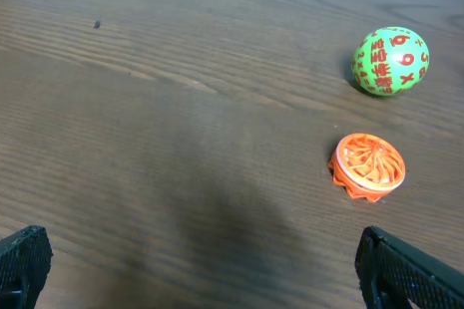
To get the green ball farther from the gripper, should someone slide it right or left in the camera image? right
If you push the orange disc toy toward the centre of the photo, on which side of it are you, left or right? right
